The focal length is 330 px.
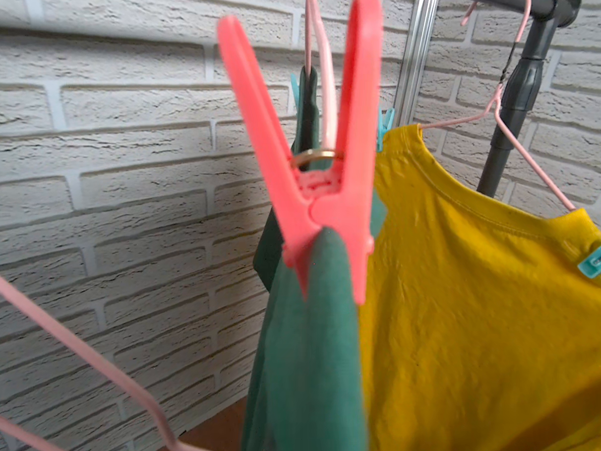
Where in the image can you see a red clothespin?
[318,161]

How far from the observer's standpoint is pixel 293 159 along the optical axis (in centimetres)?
9.7

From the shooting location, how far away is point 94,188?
41.2 cm

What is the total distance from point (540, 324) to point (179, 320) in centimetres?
50.8

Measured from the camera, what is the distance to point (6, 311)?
406mm

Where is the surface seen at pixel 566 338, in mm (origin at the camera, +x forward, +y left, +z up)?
(282, -225, -90)

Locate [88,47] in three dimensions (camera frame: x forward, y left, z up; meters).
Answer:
(0.350, 0.223, 0.175)

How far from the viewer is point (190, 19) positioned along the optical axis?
0.397 m

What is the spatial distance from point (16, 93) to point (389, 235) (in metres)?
0.436

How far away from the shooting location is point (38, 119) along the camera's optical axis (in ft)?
1.149

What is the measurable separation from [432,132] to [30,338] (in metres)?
0.730

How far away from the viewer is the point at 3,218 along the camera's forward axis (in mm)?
367

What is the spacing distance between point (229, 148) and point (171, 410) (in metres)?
0.470

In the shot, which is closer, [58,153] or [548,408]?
[548,408]

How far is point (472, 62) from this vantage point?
58.1 cm

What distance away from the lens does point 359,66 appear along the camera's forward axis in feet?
0.270

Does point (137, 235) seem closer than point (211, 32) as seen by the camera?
No

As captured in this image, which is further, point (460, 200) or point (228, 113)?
point (228, 113)
